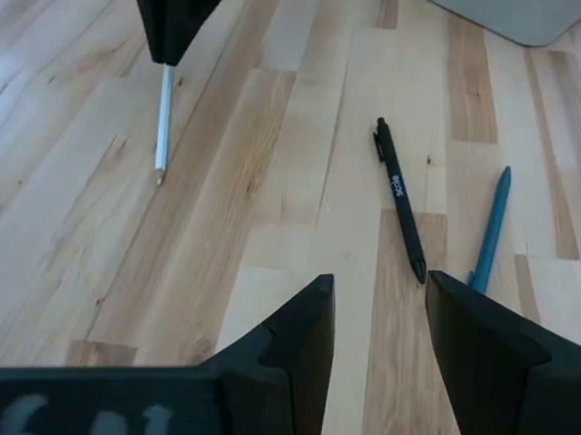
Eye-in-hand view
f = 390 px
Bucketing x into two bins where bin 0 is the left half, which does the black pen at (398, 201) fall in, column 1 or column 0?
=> Column 1
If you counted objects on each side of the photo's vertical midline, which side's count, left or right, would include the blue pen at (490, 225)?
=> Right
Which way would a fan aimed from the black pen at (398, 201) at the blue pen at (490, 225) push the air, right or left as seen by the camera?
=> Right
